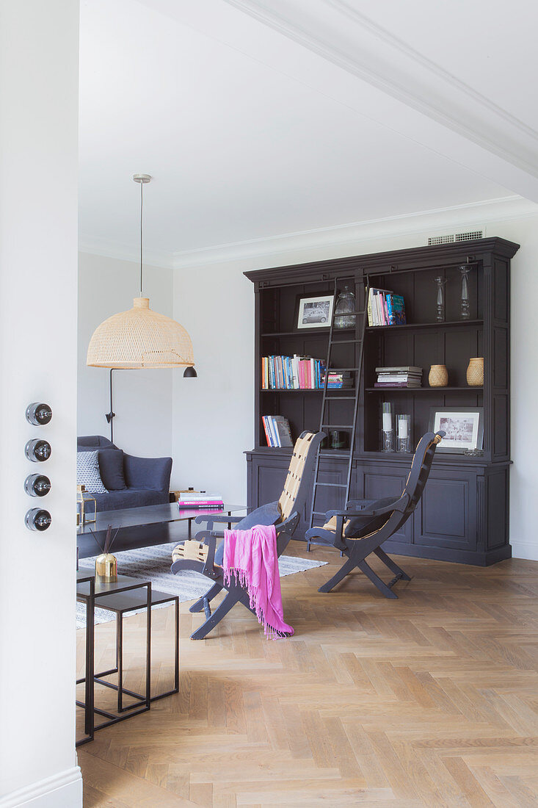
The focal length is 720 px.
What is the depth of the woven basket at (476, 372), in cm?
575.4
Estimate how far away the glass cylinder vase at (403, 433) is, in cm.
618.0
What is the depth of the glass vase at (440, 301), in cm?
604.3
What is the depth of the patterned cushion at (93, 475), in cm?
665.2
